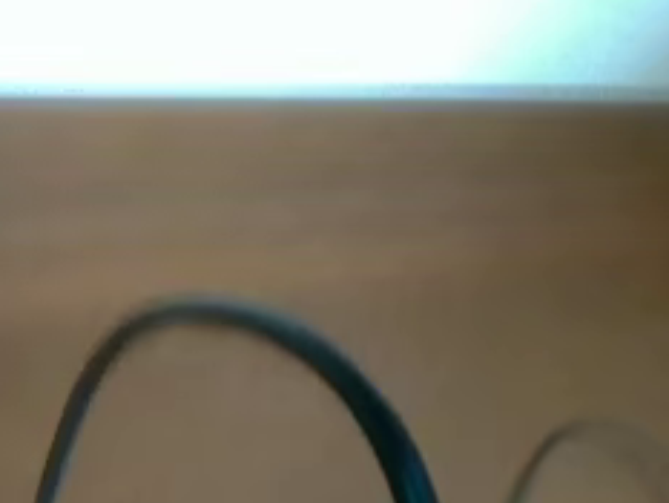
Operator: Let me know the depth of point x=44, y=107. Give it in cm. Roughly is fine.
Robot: Depth: 59 centimetres.
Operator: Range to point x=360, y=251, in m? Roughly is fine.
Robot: Roughly 0.62 metres.
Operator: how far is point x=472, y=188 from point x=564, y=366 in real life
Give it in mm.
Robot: I'd say 147 millimetres.
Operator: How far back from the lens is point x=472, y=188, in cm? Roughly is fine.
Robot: Looks like 68 centimetres.
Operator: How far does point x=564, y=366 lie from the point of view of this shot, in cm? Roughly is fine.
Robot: Depth: 63 centimetres.
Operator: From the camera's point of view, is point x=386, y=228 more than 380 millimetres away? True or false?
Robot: true
